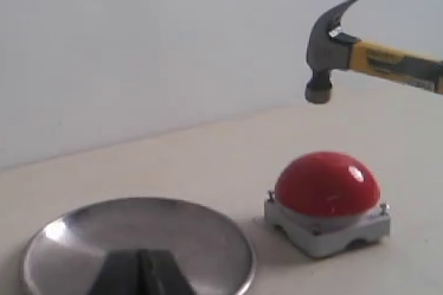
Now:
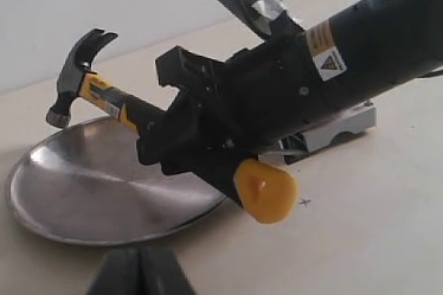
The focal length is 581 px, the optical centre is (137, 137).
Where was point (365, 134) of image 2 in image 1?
[379, 243]
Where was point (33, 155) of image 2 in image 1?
[51, 229]
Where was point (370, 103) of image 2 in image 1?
[385, 213]
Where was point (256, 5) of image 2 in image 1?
moved
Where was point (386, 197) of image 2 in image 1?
out of view
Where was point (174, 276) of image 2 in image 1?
on the gripper
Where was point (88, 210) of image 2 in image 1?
hidden
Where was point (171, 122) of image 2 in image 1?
moved
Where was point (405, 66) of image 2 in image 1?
moved
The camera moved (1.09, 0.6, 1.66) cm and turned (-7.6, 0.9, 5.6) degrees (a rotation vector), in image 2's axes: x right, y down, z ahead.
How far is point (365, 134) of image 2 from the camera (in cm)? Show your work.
Same point in image 1: (379, 243)
Lens distortion: small
Without the rotation = (379, 243) rotated by (7.6, -0.9, -5.6) degrees = (371, 141)
Parallax in y = 141 − 134 = 7 px, too small to triangulate
Estimated depth ≈ 53.2 cm
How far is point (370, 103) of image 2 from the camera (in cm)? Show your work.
Same point in image 1: (385, 213)
Lens distortion: small
Without the rotation = (385, 213) rotated by (7.6, -0.9, -5.6) degrees = (375, 112)
Parallax in y = 112 − 103 = 9 px, too small to triangulate
Estimated depth ≈ 51.9 cm
